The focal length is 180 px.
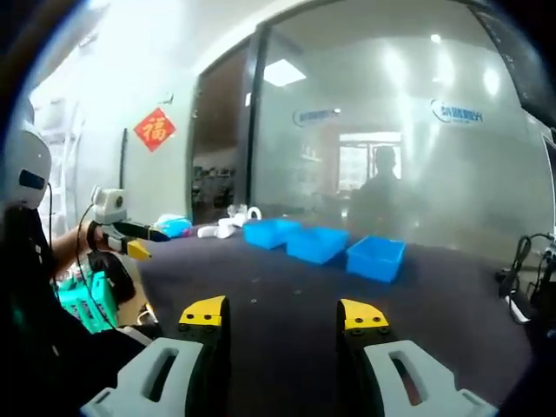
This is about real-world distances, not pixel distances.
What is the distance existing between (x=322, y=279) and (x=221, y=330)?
31.4 centimetres

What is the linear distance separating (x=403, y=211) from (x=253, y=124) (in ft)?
2.947

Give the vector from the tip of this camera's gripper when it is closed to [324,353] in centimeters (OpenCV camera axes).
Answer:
(3.2, 10.6, 3.9)

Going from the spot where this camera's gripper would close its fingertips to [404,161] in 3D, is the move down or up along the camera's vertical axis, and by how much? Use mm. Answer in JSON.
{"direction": "up", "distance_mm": 252}

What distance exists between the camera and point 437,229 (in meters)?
0.508

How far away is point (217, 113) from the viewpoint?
1.285 m

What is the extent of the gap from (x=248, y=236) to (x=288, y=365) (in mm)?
444

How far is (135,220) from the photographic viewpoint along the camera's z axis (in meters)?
1.272

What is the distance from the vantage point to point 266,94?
2.975ft

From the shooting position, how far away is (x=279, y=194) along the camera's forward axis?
93.9cm

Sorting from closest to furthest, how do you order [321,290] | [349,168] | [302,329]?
1. [302,329]
2. [321,290]
3. [349,168]

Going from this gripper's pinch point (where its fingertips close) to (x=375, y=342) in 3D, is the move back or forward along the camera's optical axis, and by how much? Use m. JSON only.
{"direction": "back", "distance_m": 0.071}

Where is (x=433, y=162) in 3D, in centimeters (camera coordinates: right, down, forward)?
(52.5, -18.9, 49.0)

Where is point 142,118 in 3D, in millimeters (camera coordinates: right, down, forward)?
(-1335, -883, 1121)

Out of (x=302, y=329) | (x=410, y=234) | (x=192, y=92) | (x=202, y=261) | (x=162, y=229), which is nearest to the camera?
(x=302, y=329)

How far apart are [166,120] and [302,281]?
183.2 centimetres

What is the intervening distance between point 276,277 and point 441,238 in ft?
1.996

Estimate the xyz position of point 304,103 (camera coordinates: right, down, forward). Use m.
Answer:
(0.083, -0.536, 0.775)

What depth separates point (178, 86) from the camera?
1.271 metres

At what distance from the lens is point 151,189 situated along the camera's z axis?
1351mm

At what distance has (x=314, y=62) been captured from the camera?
2.283ft

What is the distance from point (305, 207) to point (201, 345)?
81.3cm

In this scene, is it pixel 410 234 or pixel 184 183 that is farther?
pixel 184 183

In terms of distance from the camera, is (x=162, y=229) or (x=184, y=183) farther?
(x=184, y=183)

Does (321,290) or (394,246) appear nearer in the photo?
(321,290)

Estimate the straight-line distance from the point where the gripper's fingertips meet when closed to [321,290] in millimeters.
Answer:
208

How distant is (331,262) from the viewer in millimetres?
437
